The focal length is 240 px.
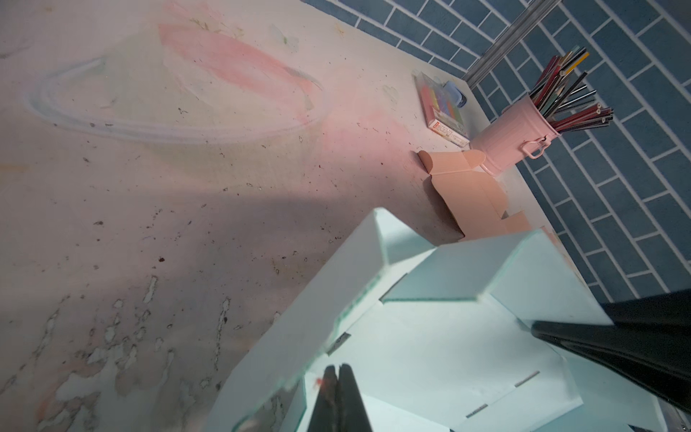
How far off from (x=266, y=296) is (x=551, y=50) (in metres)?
0.856

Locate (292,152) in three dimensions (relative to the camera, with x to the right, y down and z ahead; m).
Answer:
(-0.048, -0.084, 0.261)

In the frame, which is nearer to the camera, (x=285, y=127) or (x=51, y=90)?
(x=51, y=90)

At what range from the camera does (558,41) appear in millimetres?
588

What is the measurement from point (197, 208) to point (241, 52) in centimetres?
20.7

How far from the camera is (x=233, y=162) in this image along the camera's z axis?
0.221m

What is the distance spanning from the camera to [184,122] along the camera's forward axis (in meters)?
0.214

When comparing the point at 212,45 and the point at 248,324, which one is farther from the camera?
the point at 212,45

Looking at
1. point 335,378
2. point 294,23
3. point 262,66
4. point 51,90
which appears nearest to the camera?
point 335,378

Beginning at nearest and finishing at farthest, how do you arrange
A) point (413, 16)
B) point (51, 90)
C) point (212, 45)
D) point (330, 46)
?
point (51, 90)
point (212, 45)
point (330, 46)
point (413, 16)

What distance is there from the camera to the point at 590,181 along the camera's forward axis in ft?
1.845

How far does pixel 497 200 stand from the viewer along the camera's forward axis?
1.486ft

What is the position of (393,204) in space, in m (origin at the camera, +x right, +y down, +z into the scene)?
(0.074, -0.037, 0.310)

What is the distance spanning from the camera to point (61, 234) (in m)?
0.145

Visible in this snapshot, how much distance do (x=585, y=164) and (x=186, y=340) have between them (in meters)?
0.824

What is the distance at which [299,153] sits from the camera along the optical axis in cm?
26.6

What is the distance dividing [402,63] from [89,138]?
0.539m

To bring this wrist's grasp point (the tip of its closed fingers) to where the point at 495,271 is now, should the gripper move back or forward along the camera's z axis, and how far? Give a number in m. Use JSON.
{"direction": "back", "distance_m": 0.018}

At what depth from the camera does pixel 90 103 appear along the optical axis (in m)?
0.183

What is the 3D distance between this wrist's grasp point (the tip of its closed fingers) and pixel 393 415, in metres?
0.119

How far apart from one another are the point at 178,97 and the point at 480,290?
274mm

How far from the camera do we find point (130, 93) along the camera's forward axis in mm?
201

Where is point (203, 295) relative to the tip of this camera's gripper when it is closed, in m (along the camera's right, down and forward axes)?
(-0.091, -0.013, 0.074)

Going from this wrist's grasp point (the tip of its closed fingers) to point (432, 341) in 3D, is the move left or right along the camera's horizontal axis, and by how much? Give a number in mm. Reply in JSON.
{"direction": "right", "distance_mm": 59}

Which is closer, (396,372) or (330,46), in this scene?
(396,372)

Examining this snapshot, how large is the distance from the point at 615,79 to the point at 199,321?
0.854 m

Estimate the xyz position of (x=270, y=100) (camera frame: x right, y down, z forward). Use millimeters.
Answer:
(-76, -145, 278)
